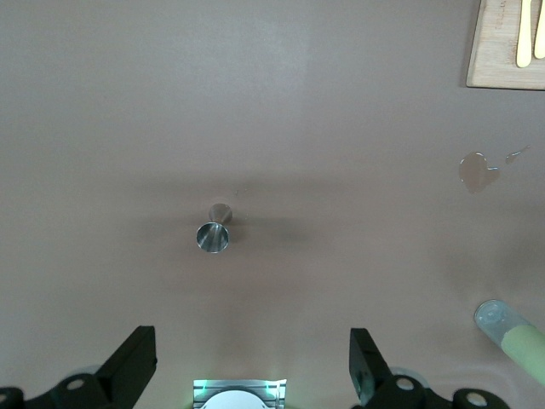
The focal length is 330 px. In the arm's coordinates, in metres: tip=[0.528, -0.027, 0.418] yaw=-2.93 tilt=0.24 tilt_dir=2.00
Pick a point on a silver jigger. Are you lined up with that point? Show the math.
Silver jigger: pixel (213, 234)
Going straight down, the gripper lands at: (255, 166)
Offset right in the picture ≈ -0.067 m
Offset up in the picture ≈ -0.082 m
Picture right, in the arm's axes = (cos(yaw), sin(yaw)) = (cos(-2.93), sin(-2.93)) = (-0.978, -0.210)
Picture up, in the arm's axes = (-sin(yaw), cos(yaw)) = (0.210, -0.978)
Move = offset right * picture right + offset up * picture up = -0.067 * (-0.978, -0.210) + (-0.082) * (0.210, -0.978) = (0.048, 0.094) m
New position = tip + move = (0.528, -0.027) + (0.048, 0.094) = (0.576, 0.067) m
Length of the move = sqrt(0.048^2 + 0.094^2) = 0.106 m
Lined up (within 0.02 m)? 0.106 >= 0.02, so no
